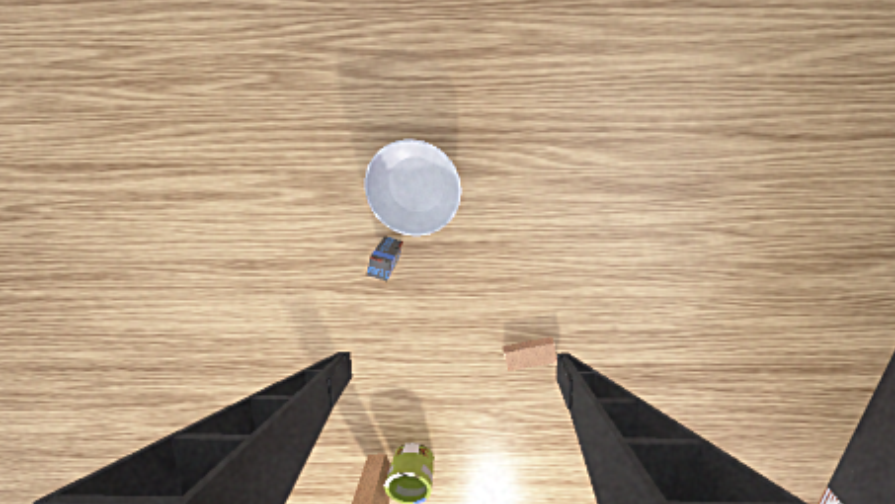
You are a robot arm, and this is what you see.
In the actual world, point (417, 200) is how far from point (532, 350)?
~193 mm.
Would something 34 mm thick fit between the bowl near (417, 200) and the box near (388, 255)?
No.
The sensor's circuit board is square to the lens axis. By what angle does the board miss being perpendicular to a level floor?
~67 deg.
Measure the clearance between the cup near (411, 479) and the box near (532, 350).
~162 mm.
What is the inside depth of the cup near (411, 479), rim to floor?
~39 mm.
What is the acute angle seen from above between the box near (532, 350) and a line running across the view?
~16 deg.
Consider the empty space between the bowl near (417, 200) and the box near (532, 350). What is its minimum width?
~152 mm.
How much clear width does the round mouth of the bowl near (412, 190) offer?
~80 mm.
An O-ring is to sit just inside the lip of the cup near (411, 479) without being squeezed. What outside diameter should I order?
~46 mm.
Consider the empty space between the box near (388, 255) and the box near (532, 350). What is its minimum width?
~146 mm.
